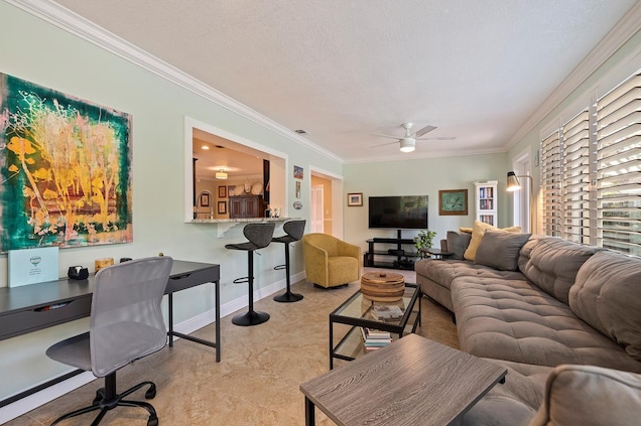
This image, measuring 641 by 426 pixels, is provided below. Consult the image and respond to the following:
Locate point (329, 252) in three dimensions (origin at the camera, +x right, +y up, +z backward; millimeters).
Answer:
(149, -681, -4912)

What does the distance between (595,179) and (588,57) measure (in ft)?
3.34

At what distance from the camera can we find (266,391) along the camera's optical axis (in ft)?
6.15

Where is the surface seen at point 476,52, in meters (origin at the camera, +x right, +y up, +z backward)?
(1.25, 1.29, -2.28)

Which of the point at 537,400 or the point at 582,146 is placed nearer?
the point at 537,400

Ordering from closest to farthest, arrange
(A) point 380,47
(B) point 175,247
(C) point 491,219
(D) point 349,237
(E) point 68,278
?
(E) point 68,278, (A) point 380,47, (B) point 175,247, (C) point 491,219, (D) point 349,237

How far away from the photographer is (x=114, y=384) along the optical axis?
5.27 feet

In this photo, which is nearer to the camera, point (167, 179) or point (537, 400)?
point (537, 400)

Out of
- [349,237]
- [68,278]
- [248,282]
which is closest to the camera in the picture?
[68,278]

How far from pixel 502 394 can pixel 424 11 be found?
2.10 meters

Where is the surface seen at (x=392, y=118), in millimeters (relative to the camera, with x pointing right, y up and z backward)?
(973, 1279, -3819)

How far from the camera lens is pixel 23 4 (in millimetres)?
1685

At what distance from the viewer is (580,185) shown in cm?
265

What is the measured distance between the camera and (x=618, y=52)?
2103 mm

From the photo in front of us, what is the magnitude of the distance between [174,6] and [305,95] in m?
1.51

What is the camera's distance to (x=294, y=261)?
15.8ft

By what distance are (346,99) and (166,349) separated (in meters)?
3.04

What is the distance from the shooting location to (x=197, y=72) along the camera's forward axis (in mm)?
2591

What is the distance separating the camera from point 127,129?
2228 millimetres

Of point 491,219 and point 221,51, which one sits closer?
point 221,51

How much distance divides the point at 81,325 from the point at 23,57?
1.75m

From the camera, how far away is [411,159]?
6.22 meters

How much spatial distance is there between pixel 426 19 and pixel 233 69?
163 cm
